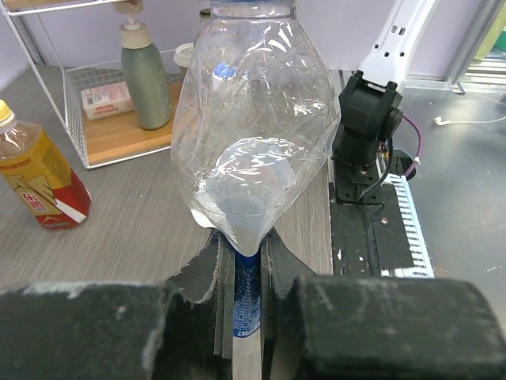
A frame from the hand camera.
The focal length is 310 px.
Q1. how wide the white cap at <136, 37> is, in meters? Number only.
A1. 0.042

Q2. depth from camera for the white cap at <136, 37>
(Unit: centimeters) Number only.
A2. 46.5

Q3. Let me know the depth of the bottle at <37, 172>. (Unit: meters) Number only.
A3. 0.359

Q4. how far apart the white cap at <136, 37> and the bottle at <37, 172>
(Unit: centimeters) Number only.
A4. 24.7

